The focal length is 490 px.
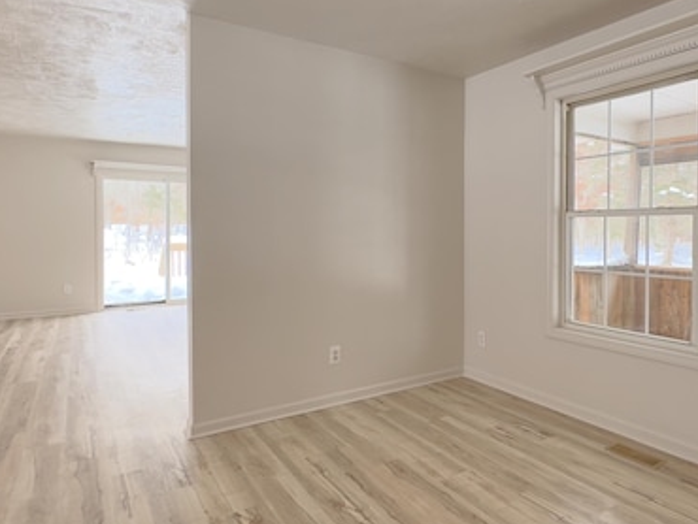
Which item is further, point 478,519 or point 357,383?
point 357,383

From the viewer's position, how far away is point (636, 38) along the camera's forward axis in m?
2.47

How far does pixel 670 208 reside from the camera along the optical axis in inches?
100

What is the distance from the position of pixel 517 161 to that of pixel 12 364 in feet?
15.6

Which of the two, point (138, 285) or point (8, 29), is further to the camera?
point (138, 285)

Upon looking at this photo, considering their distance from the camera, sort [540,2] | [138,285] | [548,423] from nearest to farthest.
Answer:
[540,2]
[548,423]
[138,285]

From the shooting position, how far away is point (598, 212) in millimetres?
2962

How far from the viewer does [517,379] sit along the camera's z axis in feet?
11.6

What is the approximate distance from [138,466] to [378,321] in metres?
1.69

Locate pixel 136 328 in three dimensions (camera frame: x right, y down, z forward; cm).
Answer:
(-246, 78, 647)

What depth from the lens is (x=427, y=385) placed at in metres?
3.85

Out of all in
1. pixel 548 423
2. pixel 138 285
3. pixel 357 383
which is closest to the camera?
pixel 548 423

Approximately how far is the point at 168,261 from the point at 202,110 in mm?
5583

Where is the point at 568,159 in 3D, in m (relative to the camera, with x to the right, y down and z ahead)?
(1.55, -0.72, 3.17)

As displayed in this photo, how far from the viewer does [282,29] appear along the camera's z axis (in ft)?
10.2

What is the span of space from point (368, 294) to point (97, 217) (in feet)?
18.0

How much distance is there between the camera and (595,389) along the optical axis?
2932 millimetres

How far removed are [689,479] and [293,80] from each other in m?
3.22

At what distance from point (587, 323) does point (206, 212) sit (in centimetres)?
255

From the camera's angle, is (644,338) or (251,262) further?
(251,262)

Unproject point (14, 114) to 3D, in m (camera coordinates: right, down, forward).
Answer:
(-3.51, -1.63, 5.87)

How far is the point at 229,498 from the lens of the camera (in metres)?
2.42

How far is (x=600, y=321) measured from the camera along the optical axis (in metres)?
3.03
